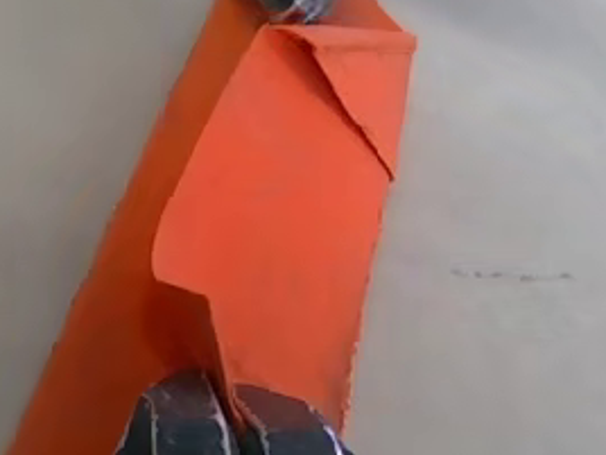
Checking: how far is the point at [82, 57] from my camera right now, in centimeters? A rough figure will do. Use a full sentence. The estimated depth of the point at [82, 57] from the camera is 13 cm.
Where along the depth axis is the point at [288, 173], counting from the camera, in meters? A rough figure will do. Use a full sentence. The distance from the camera to the point at [288, 173] is 0.13 m.
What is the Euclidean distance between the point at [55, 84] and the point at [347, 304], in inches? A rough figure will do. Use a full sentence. The point at [55, 84] and the point at [347, 304] are 2 in apart.
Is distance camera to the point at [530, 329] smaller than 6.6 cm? No
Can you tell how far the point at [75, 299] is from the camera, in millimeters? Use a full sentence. In this image, the depth of the point at [75, 299] is roughly 104 mm.
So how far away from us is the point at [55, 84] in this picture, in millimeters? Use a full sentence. The range from the camera to the point at [55, 84] is 120 mm.
